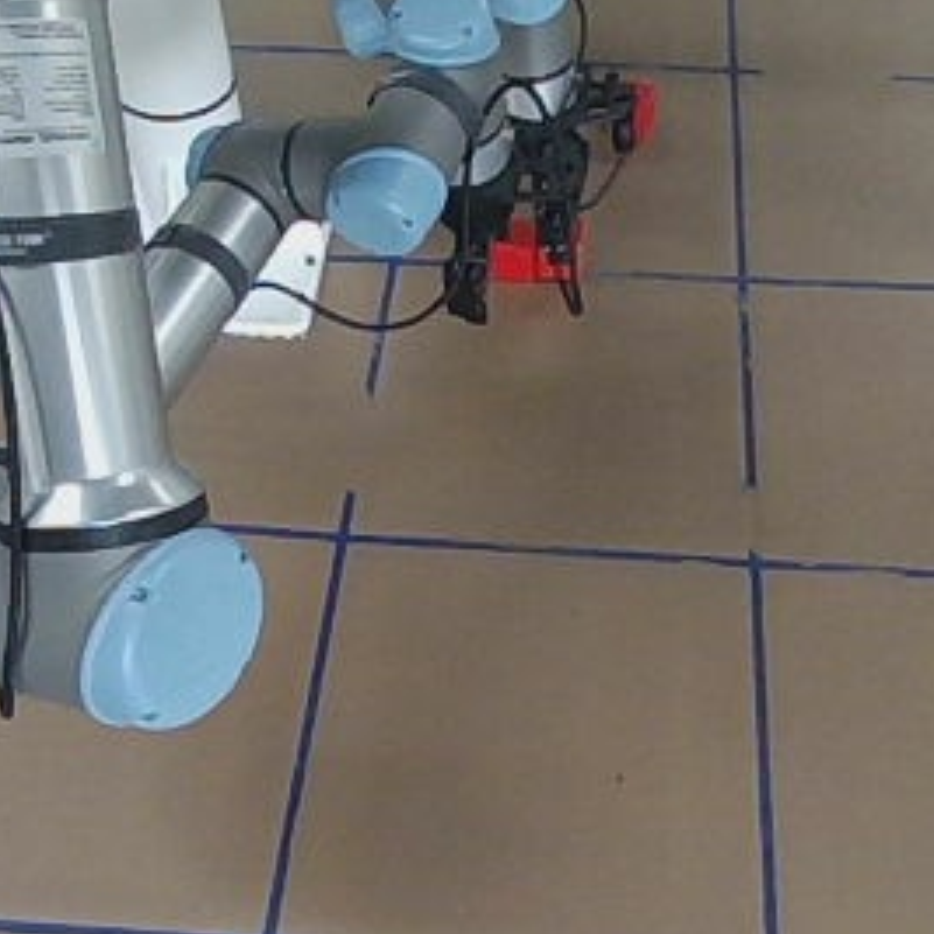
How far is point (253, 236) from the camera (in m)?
0.94
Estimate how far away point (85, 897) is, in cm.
104.5
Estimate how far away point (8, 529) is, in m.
0.69
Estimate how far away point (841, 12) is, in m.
1.77
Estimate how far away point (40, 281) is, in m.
0.65
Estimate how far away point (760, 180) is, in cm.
156.6
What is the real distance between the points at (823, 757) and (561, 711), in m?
0.23
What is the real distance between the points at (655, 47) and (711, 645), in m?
0.94
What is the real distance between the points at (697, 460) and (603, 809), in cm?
40.1
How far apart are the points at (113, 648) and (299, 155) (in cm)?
42.9
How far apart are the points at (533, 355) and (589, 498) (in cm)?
20.5
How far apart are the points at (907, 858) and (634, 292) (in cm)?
70.6
